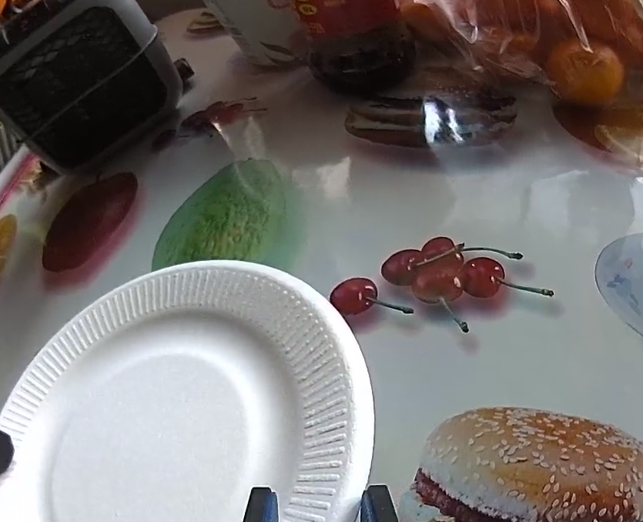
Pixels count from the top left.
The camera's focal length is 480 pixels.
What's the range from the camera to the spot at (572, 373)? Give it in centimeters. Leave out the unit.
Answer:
14.7
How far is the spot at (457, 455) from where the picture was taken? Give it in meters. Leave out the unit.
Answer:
0.143
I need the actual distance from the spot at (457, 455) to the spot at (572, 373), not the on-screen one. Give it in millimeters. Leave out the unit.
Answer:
51
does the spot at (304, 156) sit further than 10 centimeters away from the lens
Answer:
Yes.
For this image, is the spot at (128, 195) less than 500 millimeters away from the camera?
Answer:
Yes.
